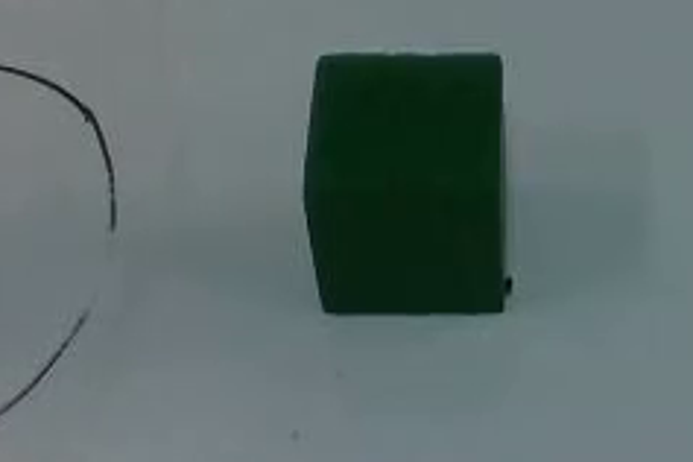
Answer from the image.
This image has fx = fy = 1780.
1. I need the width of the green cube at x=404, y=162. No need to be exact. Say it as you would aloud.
Forty-eight millimetres
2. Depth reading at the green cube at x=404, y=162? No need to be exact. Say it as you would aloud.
Four hundred thirty-three millimetres
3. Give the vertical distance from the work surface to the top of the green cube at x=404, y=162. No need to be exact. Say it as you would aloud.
Fifty-eight millimetres
